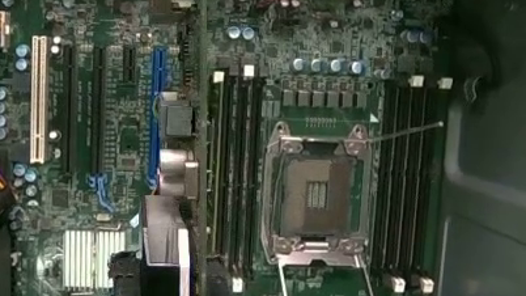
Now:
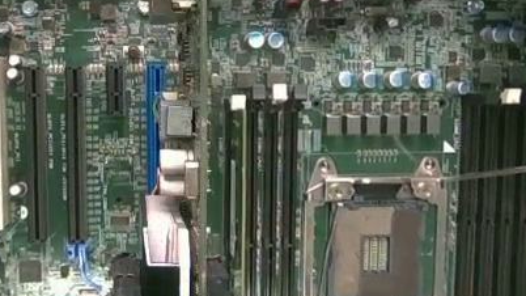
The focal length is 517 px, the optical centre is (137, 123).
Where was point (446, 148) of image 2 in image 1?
[372, 119]
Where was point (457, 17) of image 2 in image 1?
[383, 22]
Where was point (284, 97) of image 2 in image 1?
[252, 75]
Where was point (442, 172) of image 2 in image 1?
[368, 136]
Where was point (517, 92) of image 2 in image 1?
[420, 78]
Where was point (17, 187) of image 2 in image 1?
[54, 134]
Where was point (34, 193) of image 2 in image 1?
[67, 138]
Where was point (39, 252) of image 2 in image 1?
[68, 183]
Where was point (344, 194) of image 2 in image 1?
[295, 149]
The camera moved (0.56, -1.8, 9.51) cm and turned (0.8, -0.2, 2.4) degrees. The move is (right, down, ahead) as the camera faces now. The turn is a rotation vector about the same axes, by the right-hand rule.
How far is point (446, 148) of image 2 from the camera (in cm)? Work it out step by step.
Same point in image 1: (372, 119)
Lens distortion: small
Without the rotation = (372, 119) rotated by (-0.8, 0.2, -2.4) degrees = (374, 116)
Parallax in x = 374 - 446 = -72 px
Pixels from centre = 374 - 137 = 237 px
Depth = (focal length * move right - pixels from centre * move ahead) / parallax = (517 * 0.56 - 237 * 9.51) / (-72) = (289.52 - 2253.87) / (-72) = -1964.35 / (-72) = 27.3 cm
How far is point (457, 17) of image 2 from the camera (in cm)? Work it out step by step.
Same point in image 1: (383, 22)
Lens distortion: small
Without the rotation = (383, 22) rotated by (-0.8, 0.2, -2.4) degrees = (380, 19)
Parallax in x = 380 - 457 = -77 px
Pixels from centre = 380 - 137 = 243 px
Depth = (focal length * move right - pixels from centre * move ahead) / parallax = (517 * 0.56 - 243 * 9.51) / (-77) = (289.52 - 2310.93) / (-77) = -2021.41 / (-77) = 26.3 cm
